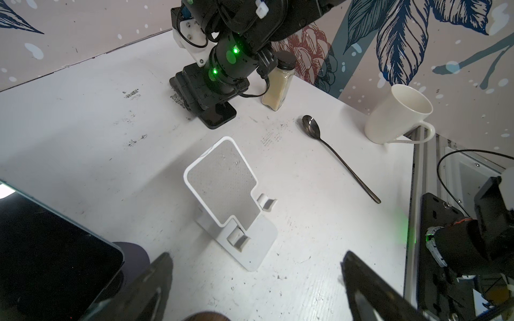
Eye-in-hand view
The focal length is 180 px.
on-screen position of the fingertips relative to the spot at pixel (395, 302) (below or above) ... above
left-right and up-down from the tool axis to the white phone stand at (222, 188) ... 0.034 meters to the left, 0.023 meters down
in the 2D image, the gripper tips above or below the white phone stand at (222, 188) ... below
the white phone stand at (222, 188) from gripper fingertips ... 0.098 meters
